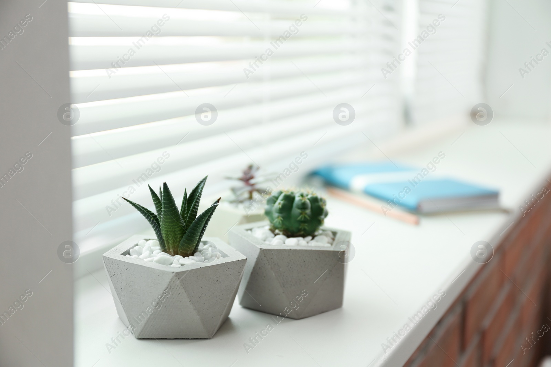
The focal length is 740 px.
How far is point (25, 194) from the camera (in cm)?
41.0
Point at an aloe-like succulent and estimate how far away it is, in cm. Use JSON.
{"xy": [177, 221], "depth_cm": 51.7}
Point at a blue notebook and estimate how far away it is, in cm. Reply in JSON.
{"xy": [410, 187], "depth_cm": 87.8}
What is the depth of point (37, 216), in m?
0.41
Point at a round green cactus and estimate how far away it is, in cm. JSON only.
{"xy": [296, 212], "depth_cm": 55.9}
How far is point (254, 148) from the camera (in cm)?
84.4
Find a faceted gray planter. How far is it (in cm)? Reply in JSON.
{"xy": [173, 292], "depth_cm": 49.4}
